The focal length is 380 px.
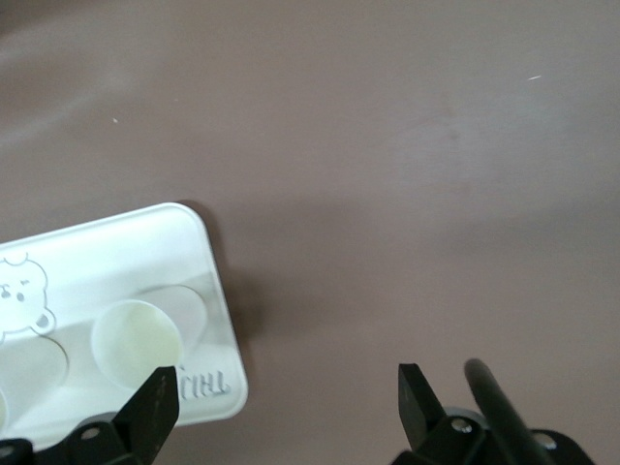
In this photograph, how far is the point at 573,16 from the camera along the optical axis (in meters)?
0.311

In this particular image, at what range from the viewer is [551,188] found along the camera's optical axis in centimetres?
32.9

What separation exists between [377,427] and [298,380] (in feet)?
0.300

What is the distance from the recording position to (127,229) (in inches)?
14.45

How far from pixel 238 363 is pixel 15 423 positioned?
0.849ft

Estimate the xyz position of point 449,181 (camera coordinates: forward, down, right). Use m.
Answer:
(0.337, -0.047, 0.123)

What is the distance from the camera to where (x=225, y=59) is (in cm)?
34.4

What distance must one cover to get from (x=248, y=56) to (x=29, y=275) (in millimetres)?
313

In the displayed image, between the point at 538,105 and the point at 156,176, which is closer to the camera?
the point at 538,105

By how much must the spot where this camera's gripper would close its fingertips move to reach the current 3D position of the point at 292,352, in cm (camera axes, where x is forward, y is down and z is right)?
(20.7, 5.7, -0.9)

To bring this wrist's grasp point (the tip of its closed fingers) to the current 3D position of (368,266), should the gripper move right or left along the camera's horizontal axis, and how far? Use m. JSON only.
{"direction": "right", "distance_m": 0.064}

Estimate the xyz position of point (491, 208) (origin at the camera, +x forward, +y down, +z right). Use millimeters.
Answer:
(336, -23, 162)

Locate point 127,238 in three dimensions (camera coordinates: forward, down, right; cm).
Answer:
(36.8, 0.5, -18.3)

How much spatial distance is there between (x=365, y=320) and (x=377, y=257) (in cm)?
6.2

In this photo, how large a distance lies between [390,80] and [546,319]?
0.260m

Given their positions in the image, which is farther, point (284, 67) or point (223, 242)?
point (223, 242)

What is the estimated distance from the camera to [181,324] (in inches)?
13.07

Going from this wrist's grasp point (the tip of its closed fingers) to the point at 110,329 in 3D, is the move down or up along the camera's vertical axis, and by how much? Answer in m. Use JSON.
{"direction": "down", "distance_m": 0.021}

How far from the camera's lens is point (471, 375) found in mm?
123

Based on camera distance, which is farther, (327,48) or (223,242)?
(223,242)

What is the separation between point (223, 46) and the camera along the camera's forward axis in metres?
0.343

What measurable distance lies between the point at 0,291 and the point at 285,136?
337mm

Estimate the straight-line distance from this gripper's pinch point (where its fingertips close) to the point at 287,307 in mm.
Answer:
203

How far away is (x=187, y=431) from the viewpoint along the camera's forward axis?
394mm

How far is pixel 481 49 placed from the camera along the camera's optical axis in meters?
0.321
